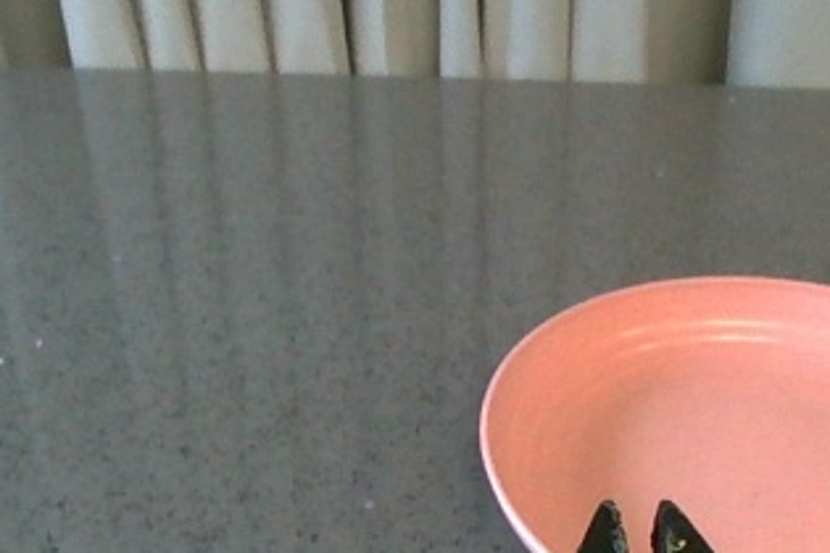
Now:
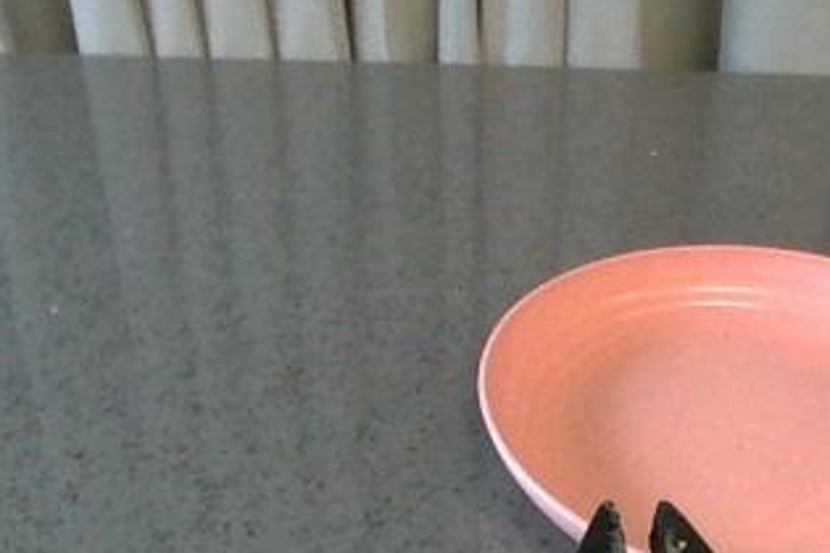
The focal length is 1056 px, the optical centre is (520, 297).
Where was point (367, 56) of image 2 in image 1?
[367, 70]
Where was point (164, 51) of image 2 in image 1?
[159, 64]
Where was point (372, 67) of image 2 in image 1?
[372, 81]
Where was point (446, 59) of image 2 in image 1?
[448, 72]
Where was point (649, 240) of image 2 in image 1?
[657, 267]
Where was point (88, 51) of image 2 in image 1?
[80, 64]
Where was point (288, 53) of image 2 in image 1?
[285, 67]
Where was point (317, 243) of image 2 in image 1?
[313, 270]
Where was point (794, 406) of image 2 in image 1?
[811, 451]
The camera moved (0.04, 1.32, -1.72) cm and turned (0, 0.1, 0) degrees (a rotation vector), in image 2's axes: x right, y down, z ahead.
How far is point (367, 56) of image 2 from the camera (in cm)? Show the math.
Same point in image 1: (367, 70)
Lens distortion: small
Corrected for the turn = (367, 70) rotated by (0, -0.1, 0) degrees = (365, 70)
Disparity in y = 70 - 56 = 14 px
Pixels from centre = 70 - 297 = -227 px
Depth = (focal length · move down - pixels from centre · move ahead) / disparity = (1056 · 1.32 - (-227) · (-1.72)) / 14 = (1393.92 - 390.44) / 14 = 1003.48 / 14 = 71.7 cm
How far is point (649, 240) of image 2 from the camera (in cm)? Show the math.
Same point in image 1: (657, 267)
Lens distortion: small
Corrected for the turn = (657, 267) rotated by (0, -0.1, 0) degrees = (655, 267)
Disparity in y = 267 - 240 = 27 px
Pixels from centre = 267 - 297 = -30 px
Depth = (focal length · move down - pixels from centre · move ahead) / disparity = (1056 · 1.32 - (-30) · (-1.72)) / 27 = (1393.92 - 51.6) / 27 = 1342.32 / 27 = 49.7 cm
